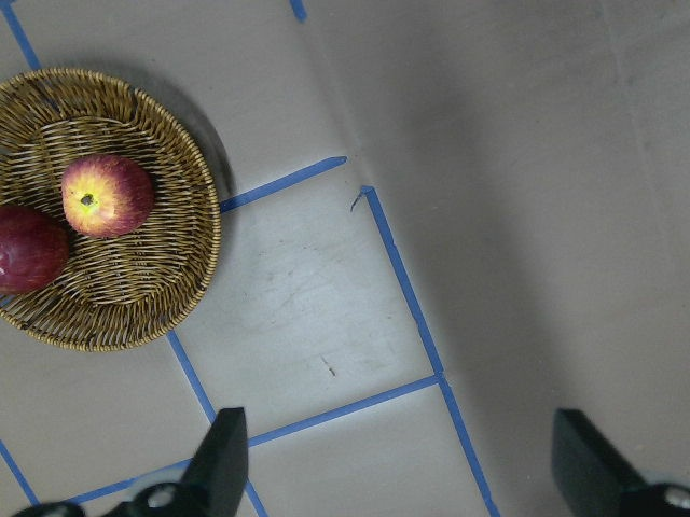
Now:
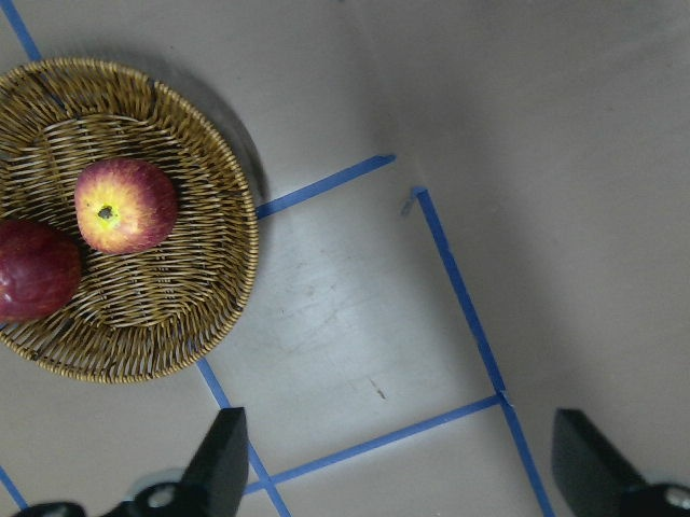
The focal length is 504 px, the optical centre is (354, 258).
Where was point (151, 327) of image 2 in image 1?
[128, 305]
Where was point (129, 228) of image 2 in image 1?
[107, 214]
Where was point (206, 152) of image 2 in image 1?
[179, 151]
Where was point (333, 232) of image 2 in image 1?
[291, 224]
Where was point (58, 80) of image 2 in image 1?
[53, 86]
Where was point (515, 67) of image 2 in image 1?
[450, 84]
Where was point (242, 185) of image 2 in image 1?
[207, 180]
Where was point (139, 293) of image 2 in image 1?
[119, 274]
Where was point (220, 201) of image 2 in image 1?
[191, 195]
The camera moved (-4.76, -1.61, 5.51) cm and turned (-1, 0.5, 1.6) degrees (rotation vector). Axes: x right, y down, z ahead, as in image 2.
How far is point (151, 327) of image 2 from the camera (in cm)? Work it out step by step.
In image 1: (128, 305)
Lens distortion: small
Without the rotation = (128, 305) rotated by (1, -0.5, -1.6) degrees = (124, 303)
Parallax in x = 124 - 151 = -27 px
Pixels from centre = 124 - 354 = -230 px
Depth = (focal length * move right - pixels from centre * move ahead) / parallax = (504 * (-4.76) - (-230) * 5.51) / (-27) = (-2399.04 - (-1267.3)) / (-27) = -1131.74 / (-27) = 41.9 cm
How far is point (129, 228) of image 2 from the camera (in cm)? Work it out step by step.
In image 1: (107, 214)
Lens distortion: small
Without the rotation = (107, 214) rotated by (1, -0.5, -1.6) degrees = (100, 212)
Parallax in x = 100 - 129 = -29 px
Pixels from centre = 100 - 354 = -254 px
Depth = (focal length * move right - pixels from centre * move ahead) / parallax = (504 * (-4.76) - (-254) * 5.51) / (-29) = (-2399.04 - (-1399.54)) / (-29) = -999.5 / (-29) = 34.5 cm
